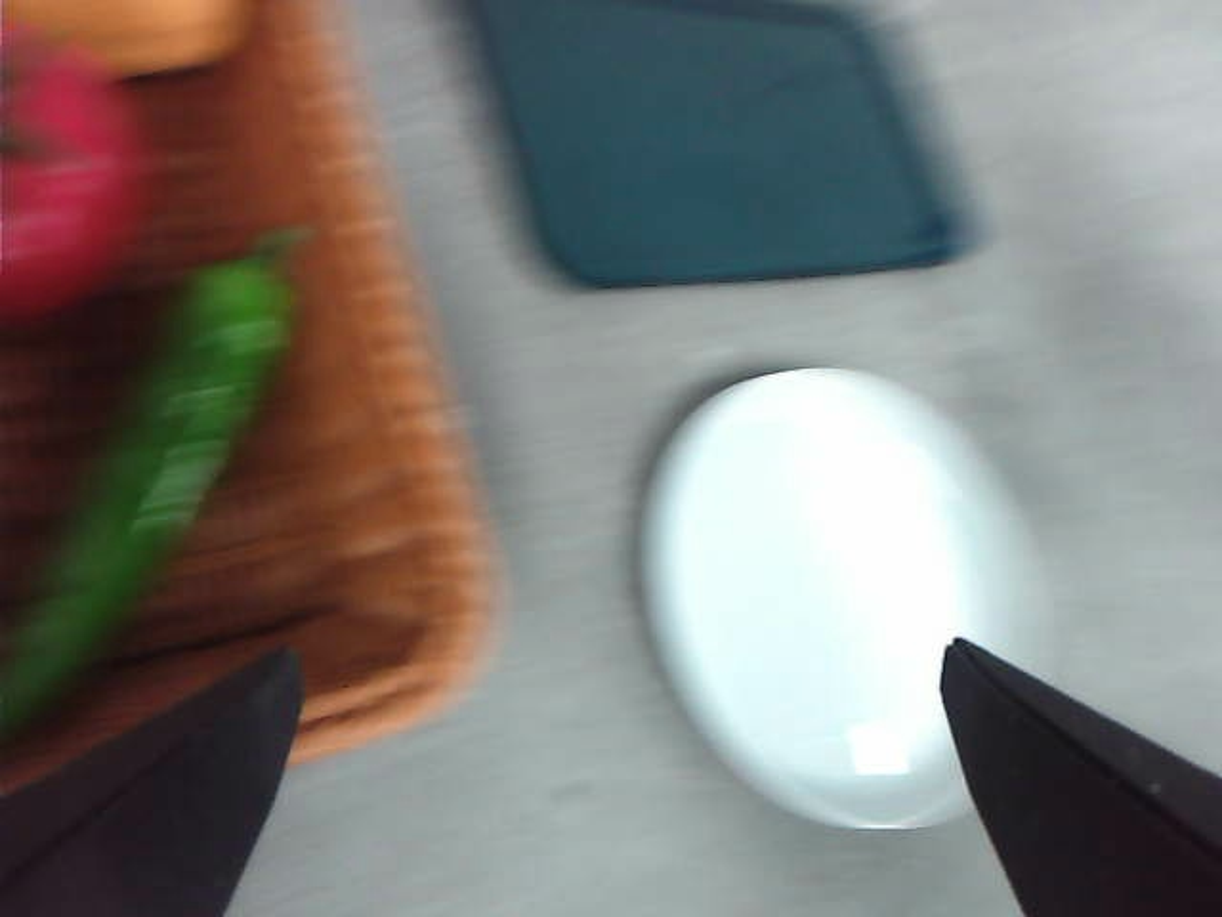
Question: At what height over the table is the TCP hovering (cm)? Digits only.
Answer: 18.0

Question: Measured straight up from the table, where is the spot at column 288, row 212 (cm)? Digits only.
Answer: 4.2

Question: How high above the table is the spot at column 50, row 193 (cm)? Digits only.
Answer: 6.7

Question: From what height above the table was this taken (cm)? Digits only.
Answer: 29.3

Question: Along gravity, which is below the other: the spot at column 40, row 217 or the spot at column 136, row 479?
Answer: spot at column 136, row 479

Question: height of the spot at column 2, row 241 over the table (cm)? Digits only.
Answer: 6.5

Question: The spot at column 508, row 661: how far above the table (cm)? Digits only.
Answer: 0.0

